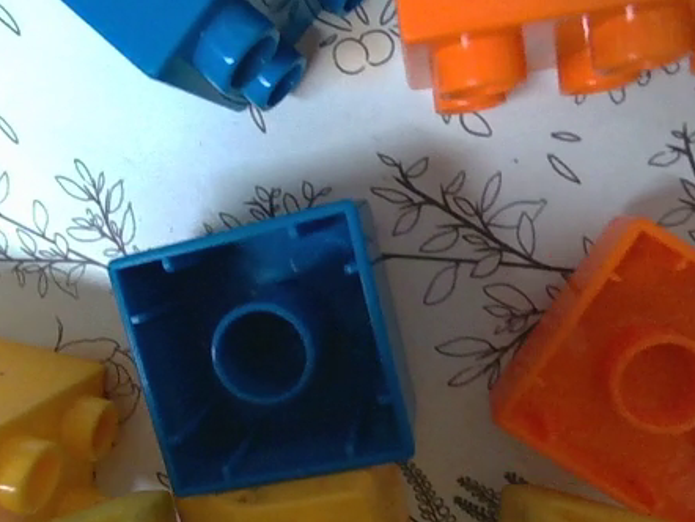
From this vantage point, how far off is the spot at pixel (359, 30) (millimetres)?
about 89 millimetres
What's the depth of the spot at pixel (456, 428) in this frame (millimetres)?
about 94 millimetres
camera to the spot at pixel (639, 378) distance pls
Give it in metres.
about 0.085 metres
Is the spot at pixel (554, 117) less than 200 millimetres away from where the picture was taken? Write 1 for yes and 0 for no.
1
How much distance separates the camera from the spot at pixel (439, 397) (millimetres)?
about 94 millimetres
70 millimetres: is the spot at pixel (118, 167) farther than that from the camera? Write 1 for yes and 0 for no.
1
